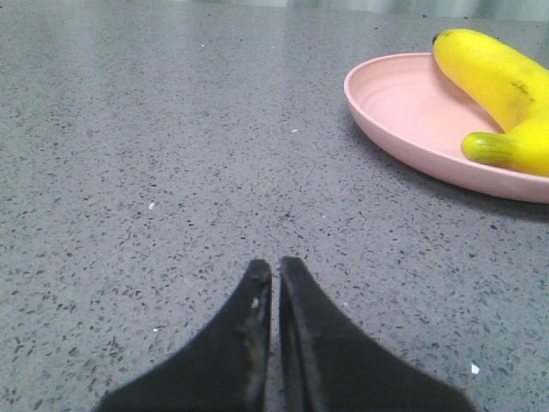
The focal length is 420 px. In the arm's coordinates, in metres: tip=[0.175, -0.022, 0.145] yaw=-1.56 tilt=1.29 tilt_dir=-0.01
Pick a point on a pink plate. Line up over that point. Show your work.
Pink plate: pixel (403, 108)
Spot straight below the gripper: (258, 385)
Gap right in the image ≈ 0.105 m
Gap up in the image ≈ 0.225 m
Image right, in the arm's axes = (cos(yaw), sin(yaw)) = (cos(-1.56), sin(-1.56)) = (0.011, -1.000)
Image up, in the arm's axes = (-sin(yaw), cos(yaw)) = (1.000, 0.011)
Move = gap right × image right + gap up × image up = 0.105 × (0.011, -1.000) + 0.225 × (1.000, 0.011) = (0.226, -0.103) m
Target = tip + move = (0.175, -0.022) + (0.226, -0.103) = (0.401, -0.125) m
Length of the move = √(0.226² + (-0.103)²) = 0.248 m
Lined up to begin with (within 0.02 m)? 0.248 ≥ 0.02, so no
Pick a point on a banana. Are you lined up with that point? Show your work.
Banana: pixel (502, 86)
Spot straight below the gripper: (258, 385)
Gap right in the image ≈ 0.154 m
Gap up in the image ≈ 0.194 m
Image right, in the arm's axes = (cos(yaw), sin(yaw)) = (cos(-1.56), sin(-1.56)) = (0.011, -1.000)
Image up, in the arm's axes = (-sin(yaw), cos(yaw)) = (1.000, 0.011)
Move = gap right × image right + gap up × image up = 0.154 × (0.011, -1.000) + 0.194 × (1.000, 0.011) = (0.196, -0.152) m
Target = tip + move = (0.175, -0.022) + (0.196, -0.152) = (0.371, -0.174) m
Length of the move = √(0.196² + (-0.152)²) = 0.248 m
Lined up (within 0.02 m)? 0.248 ≥ 0.02, so no
